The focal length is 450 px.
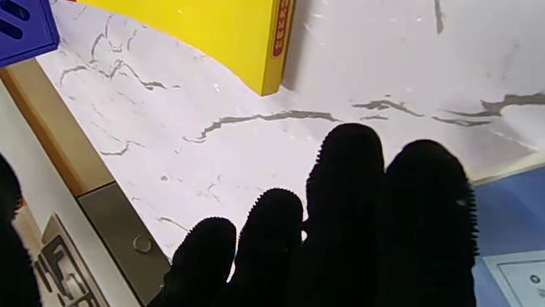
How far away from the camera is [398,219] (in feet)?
0.283

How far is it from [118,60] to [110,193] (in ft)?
1.182

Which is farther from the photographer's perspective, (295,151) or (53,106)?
(53,106)

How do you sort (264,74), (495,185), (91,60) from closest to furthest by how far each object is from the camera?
(495,185) < (264,74) < (91,60)

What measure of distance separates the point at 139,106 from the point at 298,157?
6.41 inches

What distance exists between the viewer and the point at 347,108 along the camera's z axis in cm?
15.5

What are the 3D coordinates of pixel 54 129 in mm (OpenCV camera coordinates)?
(-358, -40, 696)

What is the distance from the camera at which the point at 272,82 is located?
0.171 metres

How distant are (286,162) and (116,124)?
229 mm

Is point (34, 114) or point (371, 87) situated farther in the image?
point (34, 114)

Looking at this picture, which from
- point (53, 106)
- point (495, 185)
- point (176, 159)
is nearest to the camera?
point (495, 185)

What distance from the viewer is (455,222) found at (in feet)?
0.279

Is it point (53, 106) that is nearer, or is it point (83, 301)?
point (83, 301)

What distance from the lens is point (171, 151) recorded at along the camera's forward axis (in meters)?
0.296

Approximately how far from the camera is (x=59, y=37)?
0.401 m

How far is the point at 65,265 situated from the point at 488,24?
571 mm

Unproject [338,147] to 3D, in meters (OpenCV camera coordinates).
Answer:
(0.015, -0.001, 0.106)

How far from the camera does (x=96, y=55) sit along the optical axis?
1.115ft

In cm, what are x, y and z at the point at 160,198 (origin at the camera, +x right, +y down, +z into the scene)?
(-9.4, 3.7, 35.8)

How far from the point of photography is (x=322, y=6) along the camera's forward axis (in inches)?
5.76

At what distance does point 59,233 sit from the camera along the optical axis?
0.579 metres

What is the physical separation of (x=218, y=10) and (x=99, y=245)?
1.653ft
